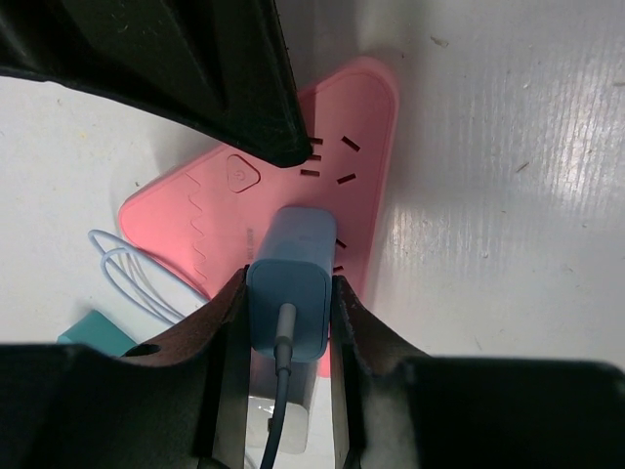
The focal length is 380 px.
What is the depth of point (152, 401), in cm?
5.1
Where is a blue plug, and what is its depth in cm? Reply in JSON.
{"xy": [289, 271], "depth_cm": 12.2}
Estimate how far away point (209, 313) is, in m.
0.101
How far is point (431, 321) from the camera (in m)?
0.191
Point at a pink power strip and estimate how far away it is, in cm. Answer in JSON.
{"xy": [200, 219], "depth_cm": 15.5}
